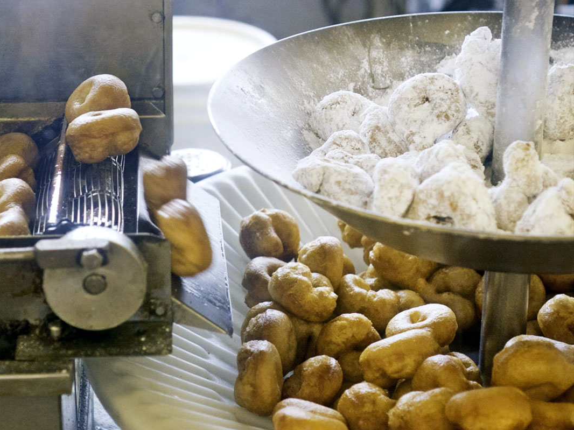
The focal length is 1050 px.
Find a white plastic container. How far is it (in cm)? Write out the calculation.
Pixel: (203, 71)
Edges: (189, 168), (219, 18)
Size in the image = sqrt((219 - 189)^2 + (168 - 18)^2) = 153 px
Physical size: about 24.4 cm
Distance from the camera = focal length * physical size / size in the image = 1050 * 24.4 / 153 = 167.5 cm
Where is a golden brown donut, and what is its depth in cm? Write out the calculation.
Pixel: (397, 356)
Edges: (363, 373), (434, 338)
Size in the image = sqrt((434 - 363)^2 + (373 - 338)^2) = 79 px
Physical size: about 7.0 cm
Distance from the camera = focal length * physical size / size in the image = 1050 * 7.0 / 79 = 93.0 cm
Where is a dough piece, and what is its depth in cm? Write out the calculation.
Pixel: (480, 70)
Edges: (477, 28), (482, 114)
Size in the image = sqrt((482 - 477)^2 + (114 - 28)^2) = 86 px
Physical size: about 7.6 cm
Distance from the camera = focal length * physical size / size in the image = 1050 * 7.6 / 86 = 92.8 cm
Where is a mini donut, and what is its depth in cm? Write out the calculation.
Pixel: (426, 108)
Edges: (396, 132), (457, 84)
Size in the image = sqrt((457 - 396)^2 + (132 - 84)^2) = 78 px
Physical size: about 6.5 cm
Distance from the camera = focal length * physical size / size in the image = 1050 * 6.5 / 78 = 87.5 cm
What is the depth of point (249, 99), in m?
0.919
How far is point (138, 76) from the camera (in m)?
1.068
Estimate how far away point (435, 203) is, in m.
0.780
